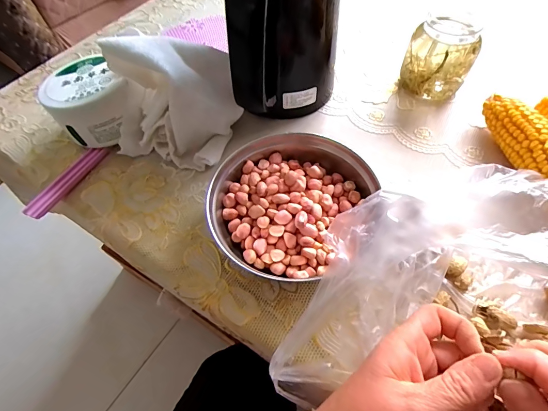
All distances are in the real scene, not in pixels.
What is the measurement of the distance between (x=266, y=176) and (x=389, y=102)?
20.0cm

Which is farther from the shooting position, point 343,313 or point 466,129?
point 466,129

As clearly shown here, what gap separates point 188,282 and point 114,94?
0.655 feet

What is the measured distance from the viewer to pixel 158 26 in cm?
50.6

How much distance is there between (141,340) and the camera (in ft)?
2.41

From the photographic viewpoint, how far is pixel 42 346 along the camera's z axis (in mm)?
1079

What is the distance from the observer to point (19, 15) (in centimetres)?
83.4

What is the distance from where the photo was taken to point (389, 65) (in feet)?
1.45

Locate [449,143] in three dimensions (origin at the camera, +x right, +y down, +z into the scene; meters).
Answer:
(0.196, -0.069, 0.364)

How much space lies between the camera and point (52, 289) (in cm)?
102.0

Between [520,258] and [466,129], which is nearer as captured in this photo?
[520,258]

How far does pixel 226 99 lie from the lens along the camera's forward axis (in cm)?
33.5

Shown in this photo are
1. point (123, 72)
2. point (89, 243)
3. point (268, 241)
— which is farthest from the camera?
point (89, 243)

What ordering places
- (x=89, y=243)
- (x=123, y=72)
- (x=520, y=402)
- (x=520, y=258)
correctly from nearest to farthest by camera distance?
(x=520, y=402), (x=520, y=258), (x=123, y=72), (x=89, y=243)

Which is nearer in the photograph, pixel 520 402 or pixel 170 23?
pixel 520 402

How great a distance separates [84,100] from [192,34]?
232mm

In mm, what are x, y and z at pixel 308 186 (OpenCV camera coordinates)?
(32, -18, 306)

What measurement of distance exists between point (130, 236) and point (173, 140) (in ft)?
0.34

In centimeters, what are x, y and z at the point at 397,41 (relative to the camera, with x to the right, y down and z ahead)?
(17.9, -23.7, 47.3)

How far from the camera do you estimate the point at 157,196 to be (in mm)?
336

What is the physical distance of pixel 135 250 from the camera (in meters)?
0.31

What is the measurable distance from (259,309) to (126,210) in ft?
0.54

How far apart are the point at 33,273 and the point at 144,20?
0.82 m
